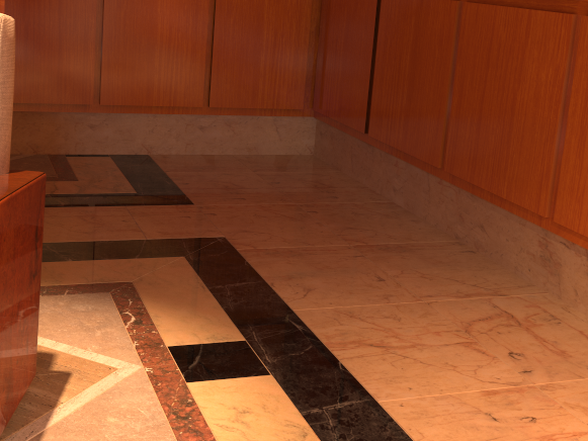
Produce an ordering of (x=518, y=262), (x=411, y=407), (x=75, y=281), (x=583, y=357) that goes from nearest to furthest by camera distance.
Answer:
(x=411, y=407) → (x=583, y=357) → (x=75, y=281) → (x=518, y=262)

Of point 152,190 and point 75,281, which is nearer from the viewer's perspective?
point 75,281

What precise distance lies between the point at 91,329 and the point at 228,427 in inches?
27.6

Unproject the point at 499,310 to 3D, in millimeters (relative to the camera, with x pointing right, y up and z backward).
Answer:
(726, -315, -3198)

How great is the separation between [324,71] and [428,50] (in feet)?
4.08

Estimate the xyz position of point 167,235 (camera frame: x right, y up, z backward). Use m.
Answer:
(-0.52, -0.06, -3.74)

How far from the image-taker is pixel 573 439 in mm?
2339

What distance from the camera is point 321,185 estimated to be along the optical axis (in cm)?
480

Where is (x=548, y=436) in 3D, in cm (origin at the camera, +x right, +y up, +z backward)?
(65, -55, -234)

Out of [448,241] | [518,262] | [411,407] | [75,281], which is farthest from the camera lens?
[448,241]

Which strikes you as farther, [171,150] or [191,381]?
[171,150]

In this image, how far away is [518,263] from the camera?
359cm

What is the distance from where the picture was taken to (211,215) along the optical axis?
406 centimetres

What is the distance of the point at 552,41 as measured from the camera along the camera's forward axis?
324 cm

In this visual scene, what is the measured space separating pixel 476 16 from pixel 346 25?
1.33 m

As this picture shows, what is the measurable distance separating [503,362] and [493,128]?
1.19 m

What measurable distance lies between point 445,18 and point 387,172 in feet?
3.20

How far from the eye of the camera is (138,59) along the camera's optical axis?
4981mm

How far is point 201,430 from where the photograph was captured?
7.34 feet

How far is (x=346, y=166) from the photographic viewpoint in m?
5.11

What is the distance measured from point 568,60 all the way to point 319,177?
6.65 feet

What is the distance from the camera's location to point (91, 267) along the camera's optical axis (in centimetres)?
329

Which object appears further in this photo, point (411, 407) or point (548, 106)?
point (548, 106)
